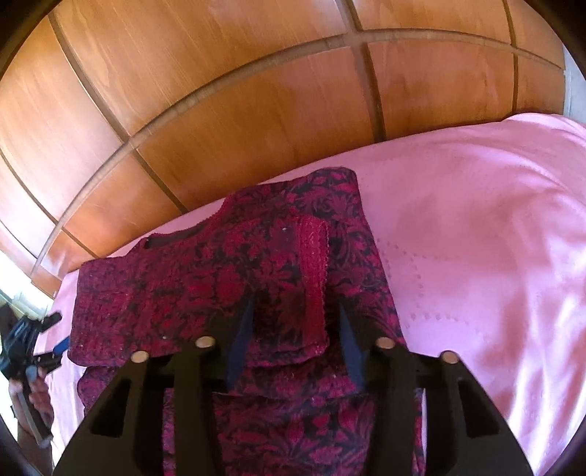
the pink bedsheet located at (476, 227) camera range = 15 cm
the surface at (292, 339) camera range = 10 cm
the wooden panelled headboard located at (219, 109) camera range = 26 cm
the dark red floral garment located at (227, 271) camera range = 14 cm
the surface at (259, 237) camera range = 14 cm
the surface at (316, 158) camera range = 35 cm
